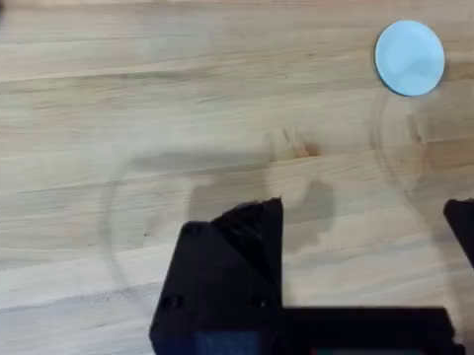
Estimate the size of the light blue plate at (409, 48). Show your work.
Real size: about 11.2 cm
Opposite edges: (410, 21), (410, 95)
Size in the image = 95 - 21 = 74 px
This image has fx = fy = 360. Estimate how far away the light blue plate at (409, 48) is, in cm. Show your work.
Distance = focal length * real size / size in the image = 360 * 11.2 / 74 = 54.5 cm
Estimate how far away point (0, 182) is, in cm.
43.8
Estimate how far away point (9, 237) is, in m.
0.439
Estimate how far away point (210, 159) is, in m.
0.490
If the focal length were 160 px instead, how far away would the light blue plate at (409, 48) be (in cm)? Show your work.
Distance = focal length * real size / size in the image = 160 * 11.2 / 74 = 24.2 cm
